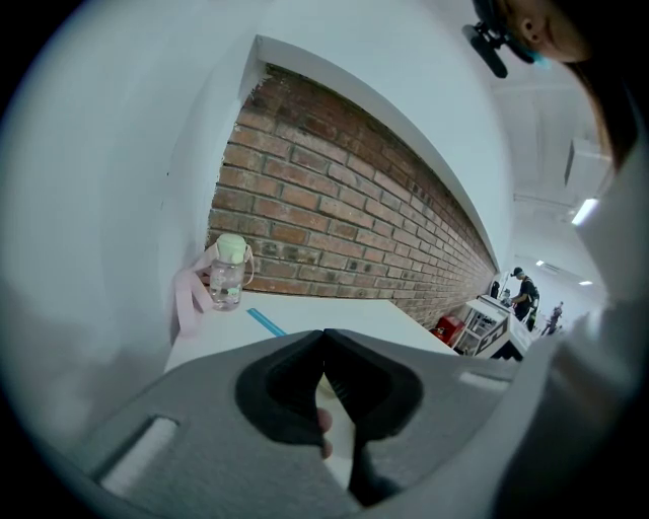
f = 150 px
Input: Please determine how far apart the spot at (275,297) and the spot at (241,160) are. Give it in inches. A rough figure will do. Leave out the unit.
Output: 17
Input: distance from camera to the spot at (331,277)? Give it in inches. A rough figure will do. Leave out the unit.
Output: 23
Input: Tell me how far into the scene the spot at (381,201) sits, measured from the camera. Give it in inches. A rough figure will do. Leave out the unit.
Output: 22
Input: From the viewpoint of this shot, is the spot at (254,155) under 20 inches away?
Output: yes
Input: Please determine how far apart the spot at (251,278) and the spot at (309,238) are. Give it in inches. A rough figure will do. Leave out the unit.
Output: 9
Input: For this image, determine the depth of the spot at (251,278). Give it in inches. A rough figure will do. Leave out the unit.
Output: 17
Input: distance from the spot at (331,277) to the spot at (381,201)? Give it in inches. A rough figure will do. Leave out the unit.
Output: 14
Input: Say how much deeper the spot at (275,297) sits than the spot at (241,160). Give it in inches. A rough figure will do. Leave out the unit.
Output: 6
